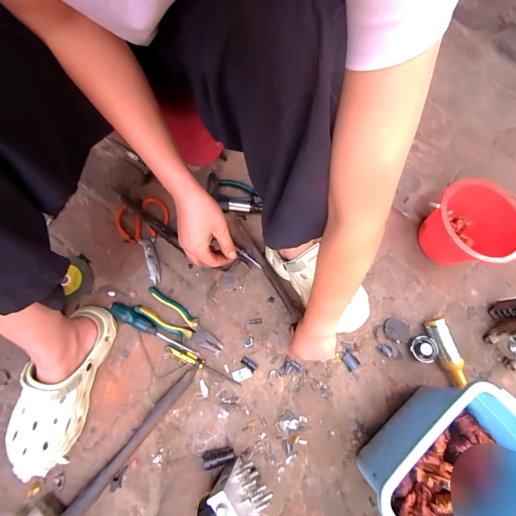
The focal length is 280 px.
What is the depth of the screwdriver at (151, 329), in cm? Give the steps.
Opposite edges: (109, 311), (198, 353)
Physical span across the view: about 19.4 cm
Span in pixels = sqrt((198 - 109)^2 + (353 - 311)^2) = 98 px
Distance = focal length * physical span / span in pixels = 280 * 19.4 / 98 = 55.4 cm
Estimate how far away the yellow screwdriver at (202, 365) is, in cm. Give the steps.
Opposite edges: (166, 349), (239, 383)
Physical span across the view: about 15.8 cm
Span in pixels = sqrt((239 - 166)^2 + (383 - 349)^2) = 81 px
Distance = focal length * physical span / span in pixels = 280 * 15.8 / 81 = 54.6 cm
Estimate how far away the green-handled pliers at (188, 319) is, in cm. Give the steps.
Opposite edges: (151, 295), (219, 342)
Physical span across the view: about 16.6 cm
Span in pixels = sqrt((219 - 151)^2 + (342 - 295)^2) = 83 px
Distance = focal length * physical span / span in pixels = 280 * 16.6 / 83 = 56.0 cm
